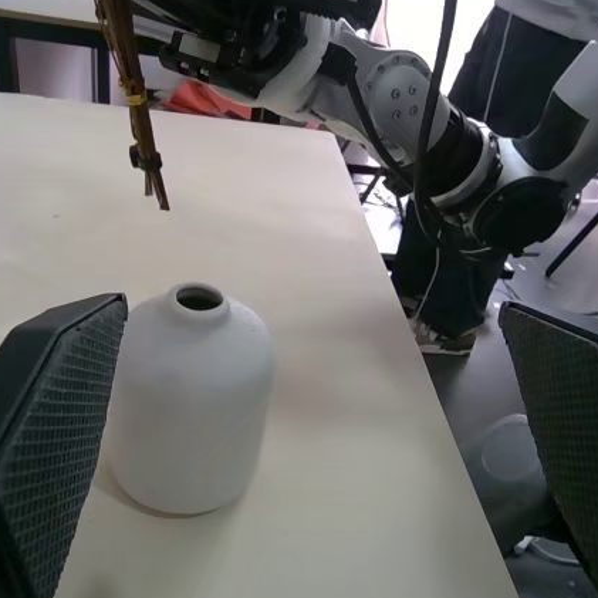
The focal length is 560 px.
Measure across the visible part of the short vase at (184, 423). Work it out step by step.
True size ≈ 9.7 cm
Edges: (167, 513), (212, 286)
Size in pixels = √((212 − 167)² + (513 − 286)²) = 231 px
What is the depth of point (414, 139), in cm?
34.2
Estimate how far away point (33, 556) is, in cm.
6.5
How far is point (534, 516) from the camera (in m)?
0.45
